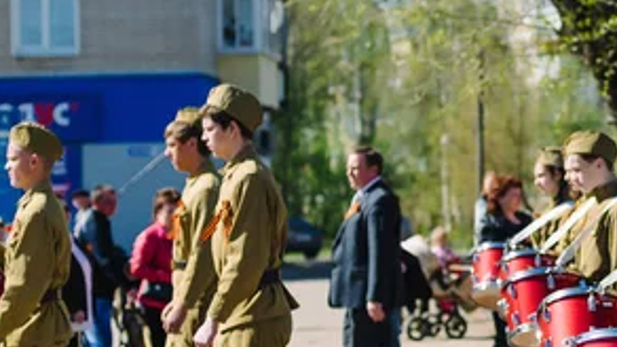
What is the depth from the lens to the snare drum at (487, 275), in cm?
1404.3
